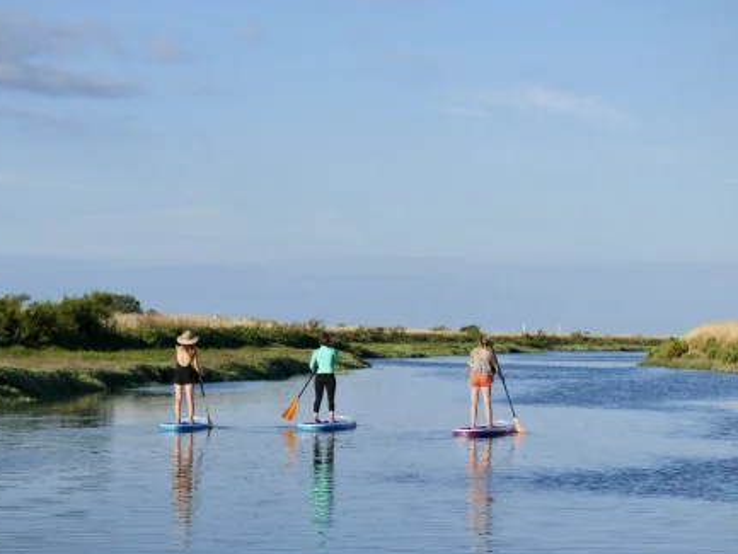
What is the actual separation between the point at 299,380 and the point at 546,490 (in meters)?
47.7

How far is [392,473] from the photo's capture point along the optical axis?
87.2ft

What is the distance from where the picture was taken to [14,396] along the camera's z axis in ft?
149

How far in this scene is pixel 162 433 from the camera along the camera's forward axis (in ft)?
114

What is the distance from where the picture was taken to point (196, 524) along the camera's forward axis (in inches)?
743

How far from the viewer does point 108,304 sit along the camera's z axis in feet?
260

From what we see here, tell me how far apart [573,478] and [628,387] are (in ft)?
134

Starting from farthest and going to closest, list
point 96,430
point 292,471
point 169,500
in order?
point 96,430 → point 292,471 → point 169,500

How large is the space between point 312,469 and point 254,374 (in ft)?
144

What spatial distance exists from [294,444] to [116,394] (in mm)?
20333

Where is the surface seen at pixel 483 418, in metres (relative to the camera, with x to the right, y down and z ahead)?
(3.32, 4.12, 43.46)

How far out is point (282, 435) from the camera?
116ft

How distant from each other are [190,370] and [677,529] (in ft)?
59.8

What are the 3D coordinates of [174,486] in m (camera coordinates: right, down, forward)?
(-3.08, 3.32, 23.48)

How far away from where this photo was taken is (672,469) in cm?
2835

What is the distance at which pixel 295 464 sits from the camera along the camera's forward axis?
27793 millimetres

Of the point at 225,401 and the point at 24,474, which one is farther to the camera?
the point at 225,401

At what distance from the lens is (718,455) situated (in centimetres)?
3166

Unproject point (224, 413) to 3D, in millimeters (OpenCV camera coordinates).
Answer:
(-4267, 4016, 43791)

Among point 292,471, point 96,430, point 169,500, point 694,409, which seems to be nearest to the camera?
point 169,500

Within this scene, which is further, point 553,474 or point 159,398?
point 159,398

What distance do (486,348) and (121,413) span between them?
11235mm
